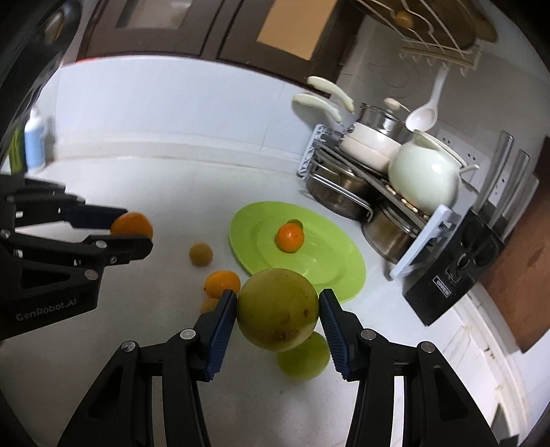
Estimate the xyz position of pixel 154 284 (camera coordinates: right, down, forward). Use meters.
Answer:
(-0.136, 0.053, 0.199)

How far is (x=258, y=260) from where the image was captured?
0.883 ft

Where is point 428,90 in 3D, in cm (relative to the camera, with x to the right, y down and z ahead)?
(38.9, -37.7, 34.4)

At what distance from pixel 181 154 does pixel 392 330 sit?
56.0 cm

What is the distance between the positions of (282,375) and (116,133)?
57.3cm

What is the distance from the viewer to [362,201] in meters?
0.45

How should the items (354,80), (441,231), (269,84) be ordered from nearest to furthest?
1. (441,231)
2. (269,84)
3. (354,80)

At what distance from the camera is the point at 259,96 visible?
43.6 centimetres

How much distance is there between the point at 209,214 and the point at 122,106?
359 mm

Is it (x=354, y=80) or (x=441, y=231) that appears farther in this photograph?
(x=354, y=80)

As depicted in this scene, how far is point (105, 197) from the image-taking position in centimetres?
26.6

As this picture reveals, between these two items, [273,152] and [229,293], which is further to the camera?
[273,152]

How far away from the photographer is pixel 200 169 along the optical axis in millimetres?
448

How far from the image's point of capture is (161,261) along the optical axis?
8.93 inches

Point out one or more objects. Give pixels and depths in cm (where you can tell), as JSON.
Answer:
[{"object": "bottle", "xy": [34, 141]}, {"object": "big yellow-green fruit", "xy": [277, 311], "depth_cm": 9.9}]

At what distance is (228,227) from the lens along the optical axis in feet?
1.05

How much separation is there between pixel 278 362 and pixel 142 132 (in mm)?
530

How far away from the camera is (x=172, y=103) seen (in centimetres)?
37.1
